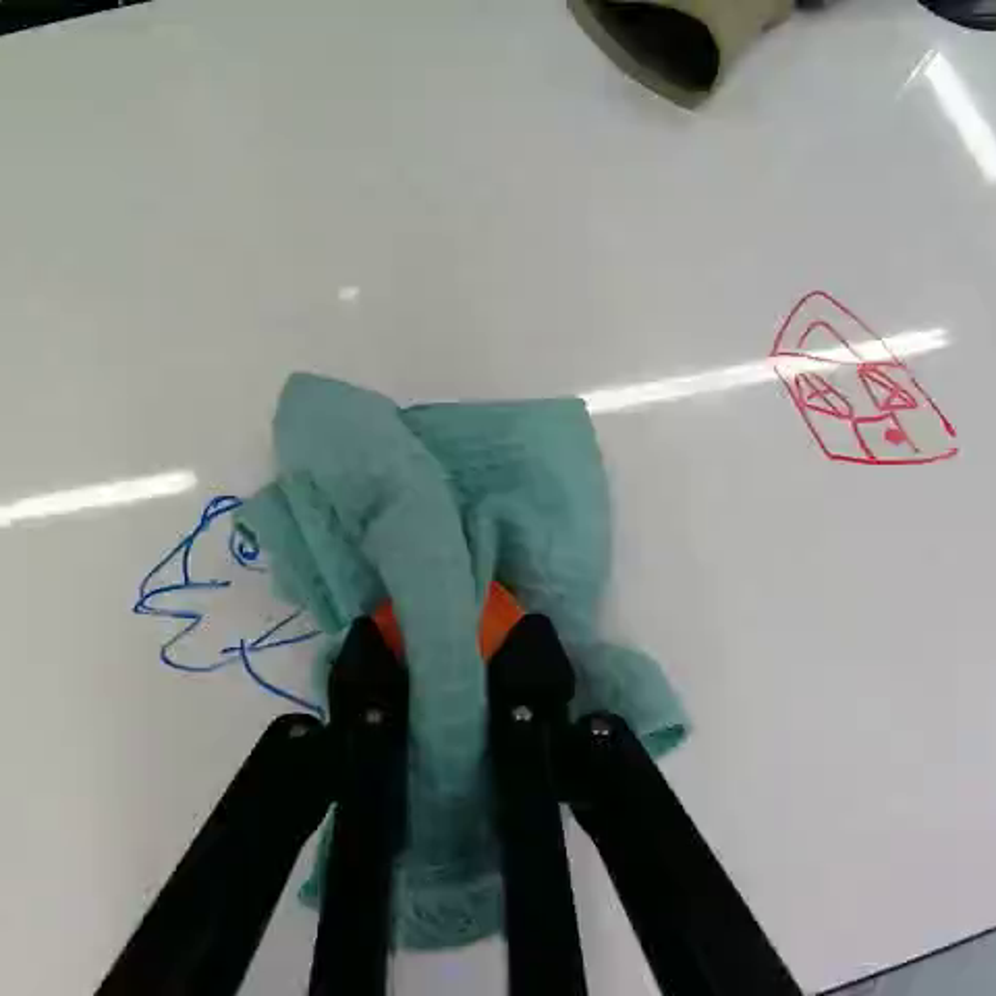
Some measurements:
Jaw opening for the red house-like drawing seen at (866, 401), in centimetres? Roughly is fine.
Something like 9 centimetres.
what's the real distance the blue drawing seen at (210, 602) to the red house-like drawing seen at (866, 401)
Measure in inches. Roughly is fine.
I get 13 inches.
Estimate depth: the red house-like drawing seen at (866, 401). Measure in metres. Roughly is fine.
The red house-like drawing seen at (866, 401) sits about 0.24 metres away.
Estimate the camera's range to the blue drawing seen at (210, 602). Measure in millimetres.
About 216 millimetres.
